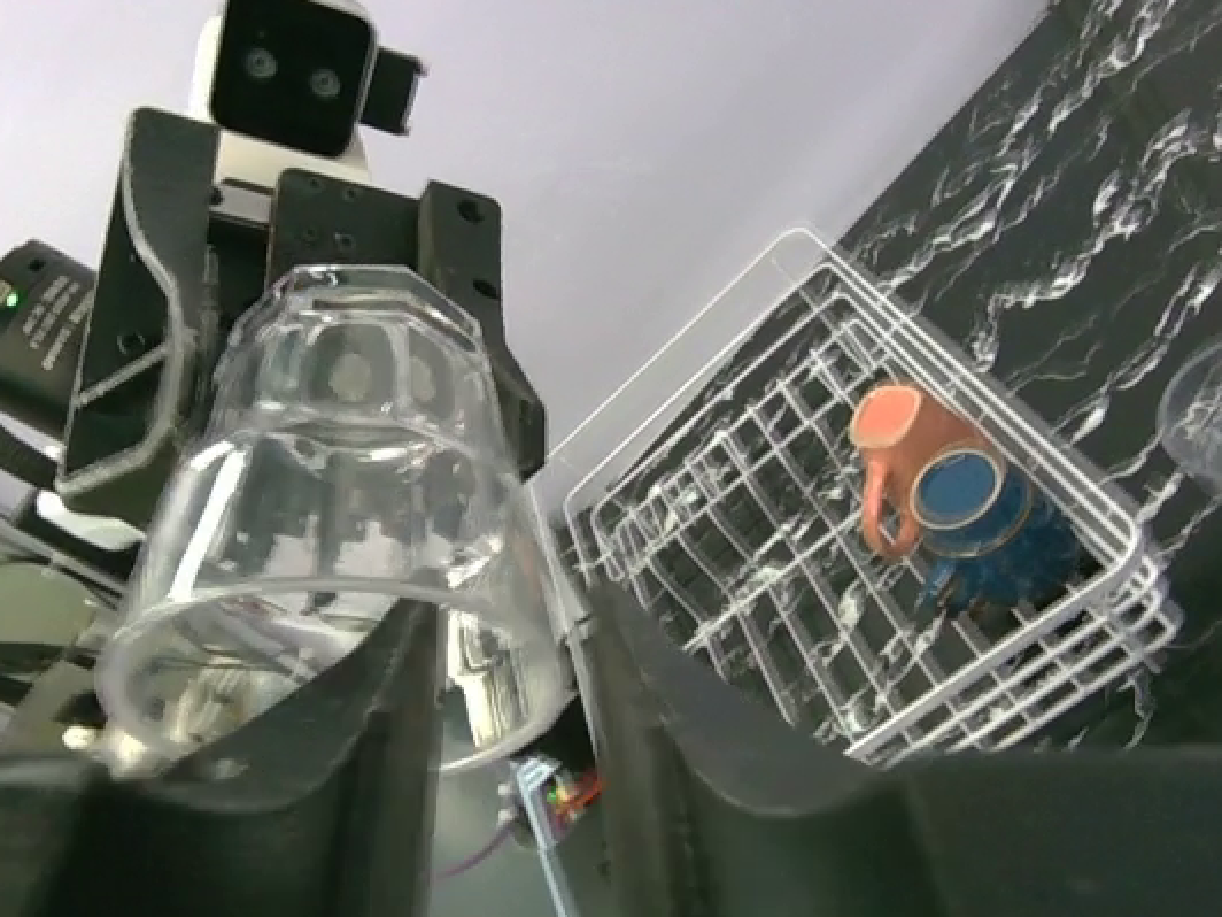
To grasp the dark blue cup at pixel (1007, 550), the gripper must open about 8 cm.
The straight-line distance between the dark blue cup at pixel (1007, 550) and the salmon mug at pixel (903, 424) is 9 cm.
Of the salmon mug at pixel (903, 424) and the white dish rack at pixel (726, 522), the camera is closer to the salmon mug.
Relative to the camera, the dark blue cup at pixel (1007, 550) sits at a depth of 46 cm.
